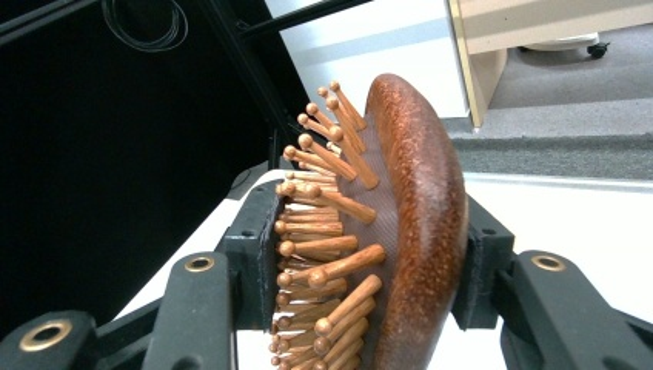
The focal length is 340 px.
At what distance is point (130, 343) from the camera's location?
0.205 ft

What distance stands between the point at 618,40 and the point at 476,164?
2.940 feet

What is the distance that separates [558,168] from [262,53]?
1147mm

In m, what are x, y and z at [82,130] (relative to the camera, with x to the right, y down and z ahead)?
(-0.791, -0.178, 1.082)

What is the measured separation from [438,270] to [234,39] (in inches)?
54.67

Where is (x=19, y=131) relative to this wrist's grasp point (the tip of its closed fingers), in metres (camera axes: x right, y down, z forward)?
(-0.887, -0.159, 0.842)

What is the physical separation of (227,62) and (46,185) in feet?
2.53

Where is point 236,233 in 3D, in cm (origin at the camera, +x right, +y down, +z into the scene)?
(-2.0, 1.1, 7.7)

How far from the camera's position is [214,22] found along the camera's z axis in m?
1.24

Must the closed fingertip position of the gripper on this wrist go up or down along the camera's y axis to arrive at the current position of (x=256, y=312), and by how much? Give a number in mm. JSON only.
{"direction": "down", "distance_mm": 23}

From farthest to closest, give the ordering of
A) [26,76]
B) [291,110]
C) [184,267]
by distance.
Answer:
1. [291,110]
2. [26,76]
3. [184,267]

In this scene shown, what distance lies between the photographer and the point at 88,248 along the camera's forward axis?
112.5cm

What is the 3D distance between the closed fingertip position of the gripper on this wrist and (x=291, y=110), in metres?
1.43

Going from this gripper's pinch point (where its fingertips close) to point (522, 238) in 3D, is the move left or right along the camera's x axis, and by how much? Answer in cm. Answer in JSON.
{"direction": "right", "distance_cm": 17.1}

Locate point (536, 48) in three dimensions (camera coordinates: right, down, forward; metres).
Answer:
(0.984, -0.635, 1.547)

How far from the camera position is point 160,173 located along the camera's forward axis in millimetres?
1312

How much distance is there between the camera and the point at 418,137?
0.239ft

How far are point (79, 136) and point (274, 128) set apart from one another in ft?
2.38

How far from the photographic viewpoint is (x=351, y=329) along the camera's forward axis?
0.08 meters

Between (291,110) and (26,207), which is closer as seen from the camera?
(26,207)

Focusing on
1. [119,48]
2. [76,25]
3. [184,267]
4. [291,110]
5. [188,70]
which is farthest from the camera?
[291,110]

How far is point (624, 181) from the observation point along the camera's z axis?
3.187 feet

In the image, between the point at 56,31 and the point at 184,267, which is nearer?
the point at 184,267

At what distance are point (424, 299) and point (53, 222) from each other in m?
1.31

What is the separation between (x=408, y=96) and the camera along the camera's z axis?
0.08 meters

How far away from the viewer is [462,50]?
120.8cm

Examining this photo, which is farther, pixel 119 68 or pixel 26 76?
pixel 119 68
